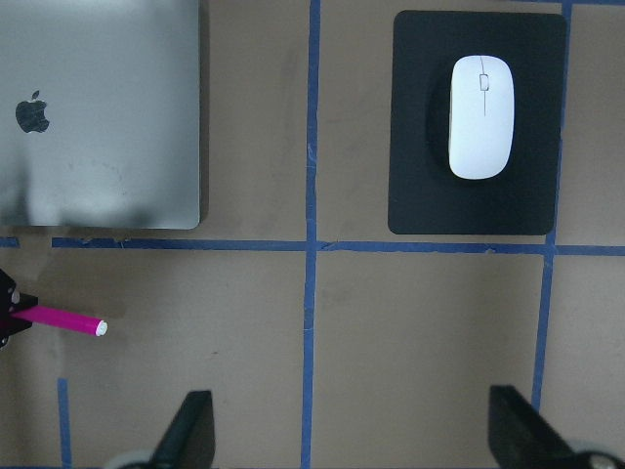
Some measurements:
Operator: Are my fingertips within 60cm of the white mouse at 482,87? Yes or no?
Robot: yes
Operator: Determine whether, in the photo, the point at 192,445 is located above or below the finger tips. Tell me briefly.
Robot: The point at 192,445 appears below the finger tips in the photo.
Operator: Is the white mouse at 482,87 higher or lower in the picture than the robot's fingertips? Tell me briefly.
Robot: The white mouse at 482,87 is higher in the picture.
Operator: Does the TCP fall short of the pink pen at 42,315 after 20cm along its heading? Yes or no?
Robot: yes
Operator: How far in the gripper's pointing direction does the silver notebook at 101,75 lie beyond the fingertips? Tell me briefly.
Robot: Approximately 27.2cm.
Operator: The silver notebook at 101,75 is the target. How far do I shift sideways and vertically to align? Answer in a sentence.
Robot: The move is 20.7cm to the left and 17.3cm up.
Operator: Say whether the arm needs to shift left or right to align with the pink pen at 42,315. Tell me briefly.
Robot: The pink pen at 42,315? left.
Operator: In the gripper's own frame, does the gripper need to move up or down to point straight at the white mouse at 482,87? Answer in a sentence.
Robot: To aim directly at the white mouse at 482,87, the end effector must shift, in its own frame, up.
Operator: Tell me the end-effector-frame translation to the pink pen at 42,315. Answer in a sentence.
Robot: The fingertips will meet the pink pen at 42,315 after a gripper-frame move of 26.1cm to the left, 4.4cm down and 25.0cm forward.
